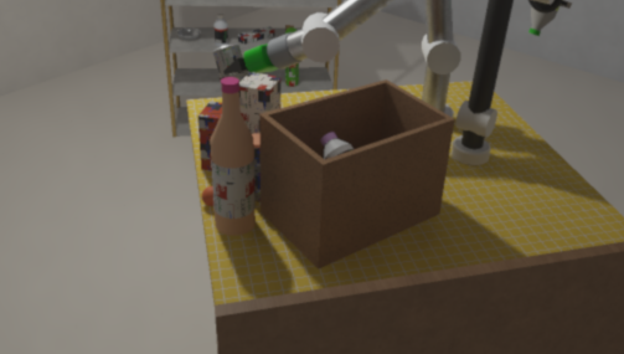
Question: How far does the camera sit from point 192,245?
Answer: 2490mm or so.

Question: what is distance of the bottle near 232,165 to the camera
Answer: Maybe 1146mm.

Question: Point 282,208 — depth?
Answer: 1208mm from the camera.

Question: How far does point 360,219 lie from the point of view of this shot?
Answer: 1160mm.

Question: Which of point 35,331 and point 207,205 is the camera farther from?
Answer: It's point 35,331.

